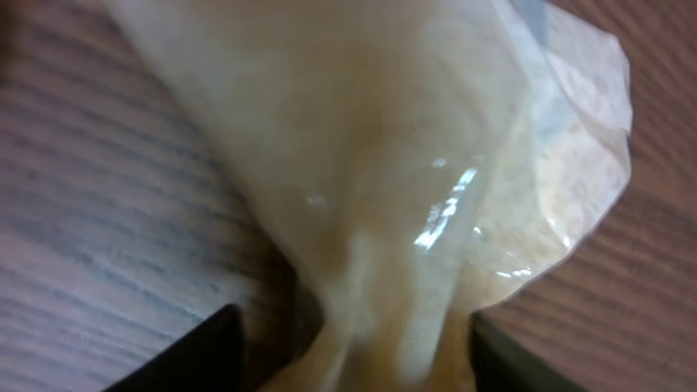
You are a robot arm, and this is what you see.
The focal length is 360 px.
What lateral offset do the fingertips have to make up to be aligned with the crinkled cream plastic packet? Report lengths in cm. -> right 2.2
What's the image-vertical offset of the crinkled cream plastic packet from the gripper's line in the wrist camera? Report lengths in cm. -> up 4.4
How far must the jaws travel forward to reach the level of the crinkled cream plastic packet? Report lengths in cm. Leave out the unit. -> 3.3
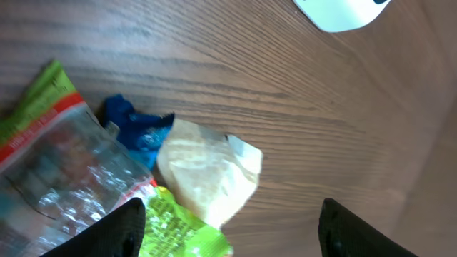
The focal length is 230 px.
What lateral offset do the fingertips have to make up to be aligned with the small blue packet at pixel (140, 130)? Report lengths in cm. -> left 6.3
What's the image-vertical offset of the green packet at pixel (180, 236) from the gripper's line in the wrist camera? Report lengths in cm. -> down 7.4
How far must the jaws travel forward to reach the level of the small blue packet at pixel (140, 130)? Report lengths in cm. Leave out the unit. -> 7.7
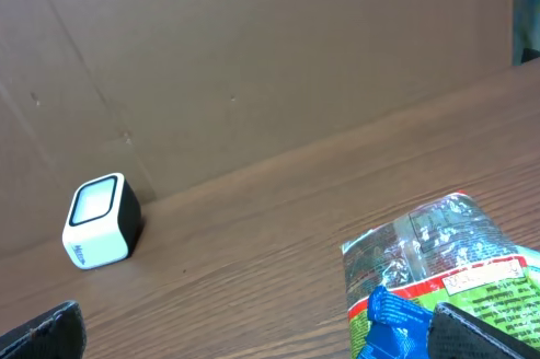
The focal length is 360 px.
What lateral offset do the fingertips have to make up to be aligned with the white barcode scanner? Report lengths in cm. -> left 21.1
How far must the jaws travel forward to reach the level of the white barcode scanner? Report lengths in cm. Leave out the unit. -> 35.0
